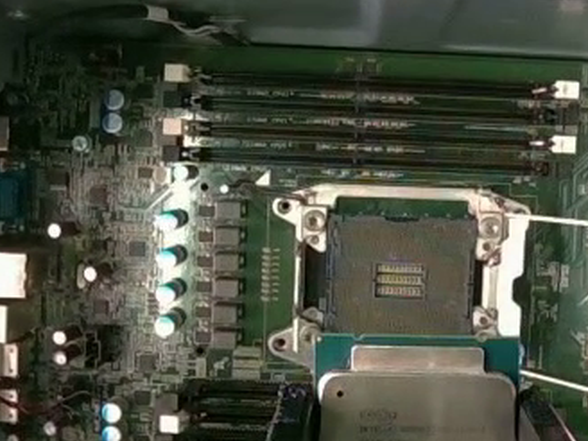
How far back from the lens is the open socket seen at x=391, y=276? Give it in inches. Roughly 11.2 inches.
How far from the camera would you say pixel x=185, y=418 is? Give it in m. Roughly 0.287 metres.
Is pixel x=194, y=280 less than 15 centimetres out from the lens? No.
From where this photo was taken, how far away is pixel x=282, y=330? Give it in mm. Roughly 294 millimetres.
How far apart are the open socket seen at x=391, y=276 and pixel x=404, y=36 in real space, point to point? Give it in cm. Roughly 9.5 centimetres.
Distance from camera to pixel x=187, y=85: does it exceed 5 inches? Yes.
